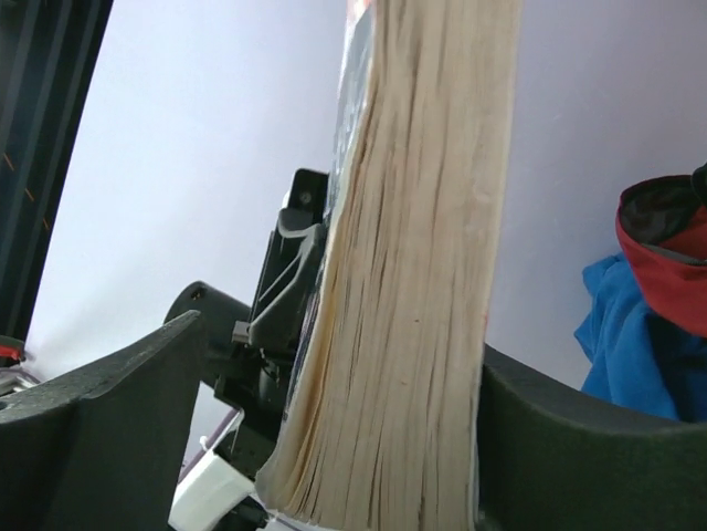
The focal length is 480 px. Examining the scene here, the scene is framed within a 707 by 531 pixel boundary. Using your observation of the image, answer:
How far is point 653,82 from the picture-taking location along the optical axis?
0.640 m

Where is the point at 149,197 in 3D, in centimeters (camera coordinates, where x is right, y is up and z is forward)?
(-35.4, 11.8, 80.5)

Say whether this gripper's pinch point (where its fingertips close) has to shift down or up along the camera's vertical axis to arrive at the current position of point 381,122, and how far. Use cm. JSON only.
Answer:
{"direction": "up", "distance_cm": 4.9}

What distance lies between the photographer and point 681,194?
1.649ft

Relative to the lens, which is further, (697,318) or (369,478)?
(697,318)

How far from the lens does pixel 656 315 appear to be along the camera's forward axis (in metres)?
0.444

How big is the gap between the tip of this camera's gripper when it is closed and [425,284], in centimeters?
6.1

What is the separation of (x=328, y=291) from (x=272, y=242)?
199 millimetres

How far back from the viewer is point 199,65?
0.752 metres

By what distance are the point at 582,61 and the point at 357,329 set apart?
2.293 ft

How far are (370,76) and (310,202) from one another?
24.3cm

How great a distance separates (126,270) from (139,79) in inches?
13.06

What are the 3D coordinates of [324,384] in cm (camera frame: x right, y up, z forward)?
(-0.6, -2.4, 9.5)

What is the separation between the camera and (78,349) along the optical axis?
88.7 centimetres

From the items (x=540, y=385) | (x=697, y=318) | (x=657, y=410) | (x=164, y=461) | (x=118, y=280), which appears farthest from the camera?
(x=118, y=280)

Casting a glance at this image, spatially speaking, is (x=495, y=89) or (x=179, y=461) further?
(x=179, y=461)

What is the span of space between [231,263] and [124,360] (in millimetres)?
712

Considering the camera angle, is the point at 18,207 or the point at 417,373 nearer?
the point at 417,373

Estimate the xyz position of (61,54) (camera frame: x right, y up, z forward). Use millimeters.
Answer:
(-1443, 1040, 2253)

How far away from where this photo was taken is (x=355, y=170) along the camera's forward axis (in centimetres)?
10.1

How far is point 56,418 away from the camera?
0.068 metres

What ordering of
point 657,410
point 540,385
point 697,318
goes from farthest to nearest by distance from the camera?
point 657,410
point 697,318
point 540,385

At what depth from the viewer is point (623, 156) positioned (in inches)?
25.97

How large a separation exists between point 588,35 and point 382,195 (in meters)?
0.692

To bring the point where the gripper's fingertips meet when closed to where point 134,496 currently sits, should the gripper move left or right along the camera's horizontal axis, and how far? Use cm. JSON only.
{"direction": "left", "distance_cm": 3.2}

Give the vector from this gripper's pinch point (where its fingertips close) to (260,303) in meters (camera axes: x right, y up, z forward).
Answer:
(-0.039, -0.002, 0.113)

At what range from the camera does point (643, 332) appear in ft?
1.413
